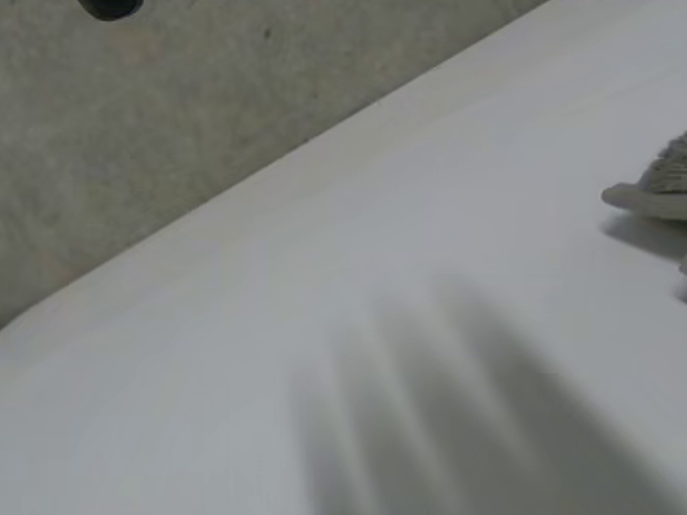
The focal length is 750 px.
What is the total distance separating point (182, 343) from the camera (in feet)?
1.478

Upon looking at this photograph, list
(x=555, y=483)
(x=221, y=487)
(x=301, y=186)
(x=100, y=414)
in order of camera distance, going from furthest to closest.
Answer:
1. (x=301, y=186)
2. (x=100, y=414)
3. (x=221, y=487)
4. (x=555, y=483)

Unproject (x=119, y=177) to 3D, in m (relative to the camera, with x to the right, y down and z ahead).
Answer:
(-0.194, -0.071, 0.685)

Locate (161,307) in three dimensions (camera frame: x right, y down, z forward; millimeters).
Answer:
(-120, 33, 525)

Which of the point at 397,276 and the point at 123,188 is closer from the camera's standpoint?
the point at 397,276

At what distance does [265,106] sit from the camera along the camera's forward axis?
0.681 m

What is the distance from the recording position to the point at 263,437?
32.3cm

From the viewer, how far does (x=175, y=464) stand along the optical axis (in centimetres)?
34.1

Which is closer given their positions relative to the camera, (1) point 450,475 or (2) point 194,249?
(1) point 450,475

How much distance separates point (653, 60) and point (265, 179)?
346 mm

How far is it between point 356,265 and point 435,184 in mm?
77

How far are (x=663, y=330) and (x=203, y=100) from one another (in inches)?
20.10

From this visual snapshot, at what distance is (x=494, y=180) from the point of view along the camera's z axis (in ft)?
1.358

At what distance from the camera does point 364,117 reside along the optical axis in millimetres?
669

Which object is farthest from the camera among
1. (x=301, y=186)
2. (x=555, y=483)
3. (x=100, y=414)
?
(x=301, y=186)

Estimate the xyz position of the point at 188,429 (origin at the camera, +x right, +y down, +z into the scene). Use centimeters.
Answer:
(-7.0, 7.9, 36.1)

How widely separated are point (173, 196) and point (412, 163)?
0.908 ft

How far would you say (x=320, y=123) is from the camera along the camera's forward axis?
27.25 inches

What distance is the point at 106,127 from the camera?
667 millimetres

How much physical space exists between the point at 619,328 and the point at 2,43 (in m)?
0.562

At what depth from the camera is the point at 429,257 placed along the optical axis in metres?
0.380

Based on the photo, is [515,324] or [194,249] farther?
[194,249]

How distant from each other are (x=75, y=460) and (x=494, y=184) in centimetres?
26.0
